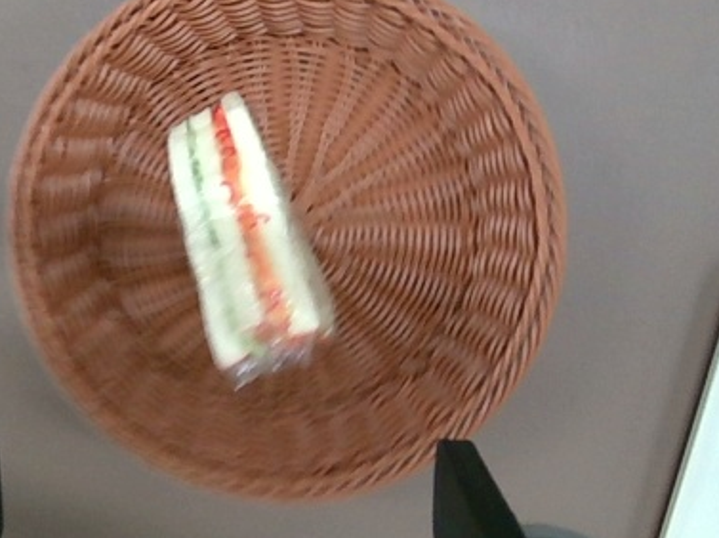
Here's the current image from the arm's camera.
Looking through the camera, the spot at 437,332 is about 0.444 m away.
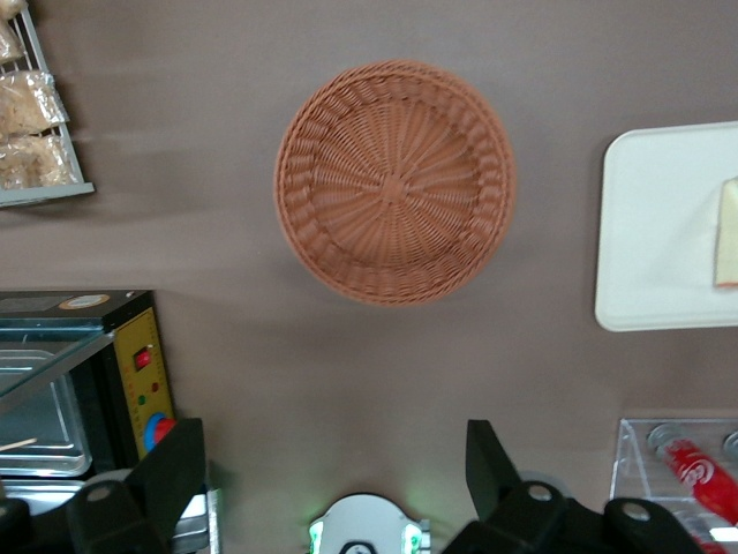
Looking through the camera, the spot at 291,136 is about 0.531 m away.
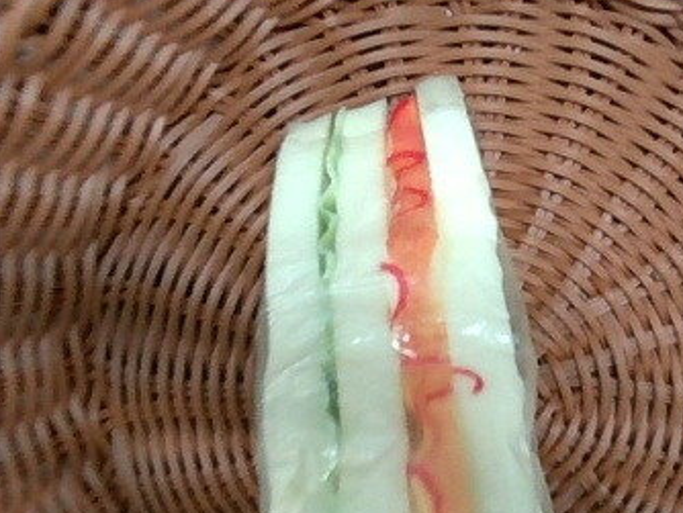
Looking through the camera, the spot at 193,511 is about 0.235 m away.
